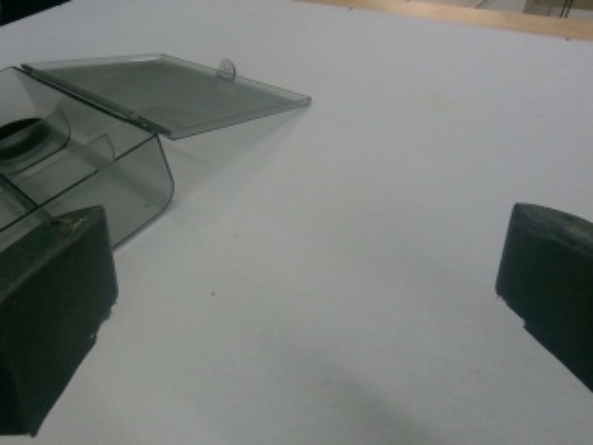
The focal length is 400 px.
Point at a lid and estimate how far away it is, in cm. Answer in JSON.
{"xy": [180, 97], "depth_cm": 31.9}
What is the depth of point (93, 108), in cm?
23.8
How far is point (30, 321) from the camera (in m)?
0.062
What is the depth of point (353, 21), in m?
0.396
